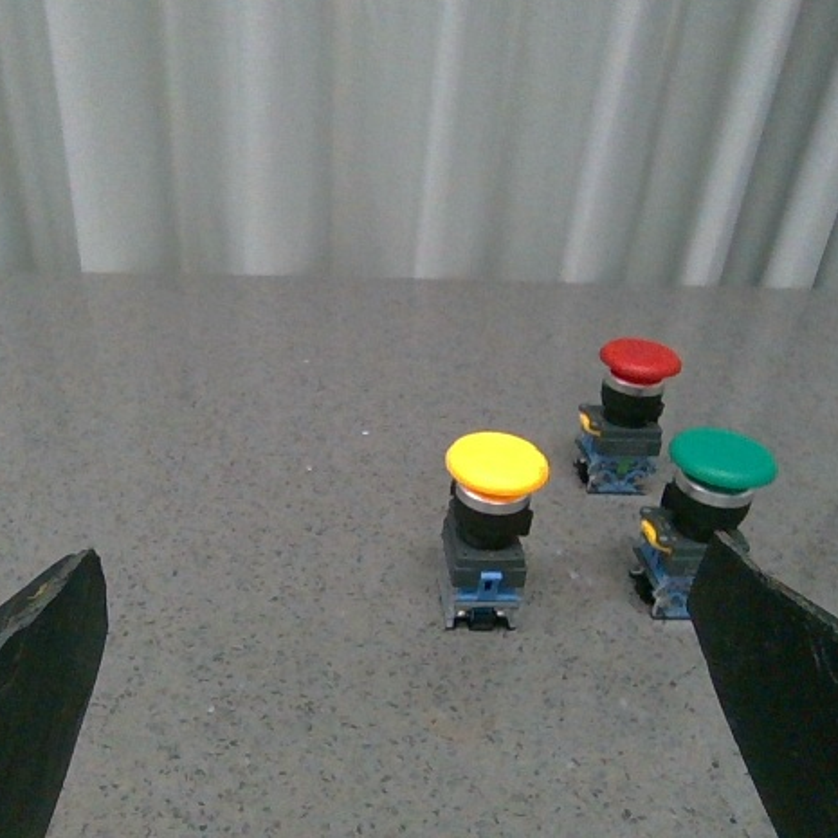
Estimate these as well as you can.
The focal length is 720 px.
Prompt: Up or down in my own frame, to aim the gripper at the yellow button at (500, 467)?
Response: Shift down.

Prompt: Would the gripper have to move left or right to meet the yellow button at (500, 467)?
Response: right

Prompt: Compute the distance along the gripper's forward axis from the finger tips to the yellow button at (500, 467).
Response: The yellow button at (500, 467) is 5.7 in ahead.

